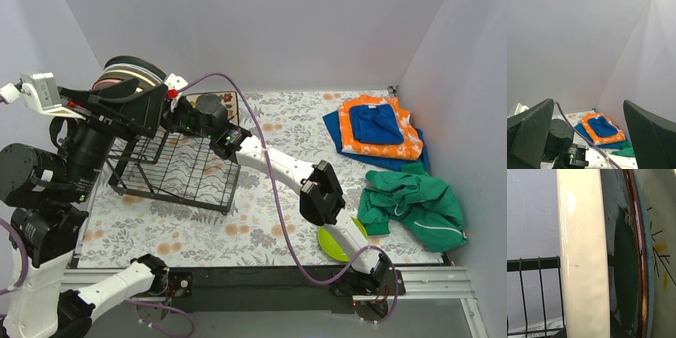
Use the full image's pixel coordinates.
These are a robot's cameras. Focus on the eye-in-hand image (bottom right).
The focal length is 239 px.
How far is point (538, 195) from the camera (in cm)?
39.4
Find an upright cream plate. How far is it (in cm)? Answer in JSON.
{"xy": [583, 257], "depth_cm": 7.7}
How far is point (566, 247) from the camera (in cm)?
7.6
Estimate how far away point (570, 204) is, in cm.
7.6
